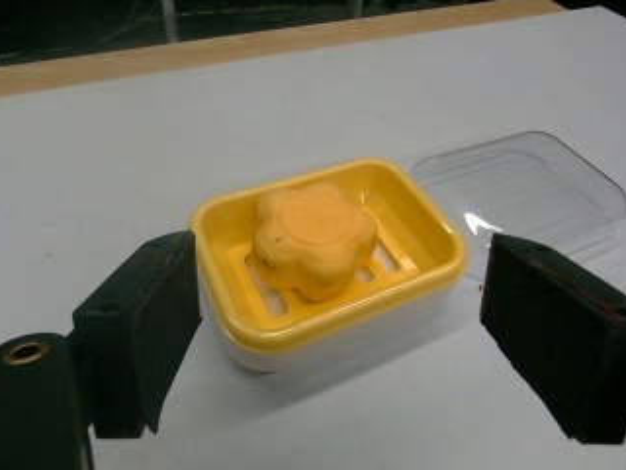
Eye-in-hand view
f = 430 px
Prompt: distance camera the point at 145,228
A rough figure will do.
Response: 25 cm

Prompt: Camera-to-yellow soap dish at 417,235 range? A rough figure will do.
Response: 24 cm

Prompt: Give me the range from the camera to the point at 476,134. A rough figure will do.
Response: 35 cm

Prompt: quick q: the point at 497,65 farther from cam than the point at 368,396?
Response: yes

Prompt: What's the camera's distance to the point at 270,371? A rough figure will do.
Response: 20 cm

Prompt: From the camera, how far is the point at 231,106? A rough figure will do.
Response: 34 cm

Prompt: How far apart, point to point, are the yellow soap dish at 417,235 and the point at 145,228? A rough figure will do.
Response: 16 cm

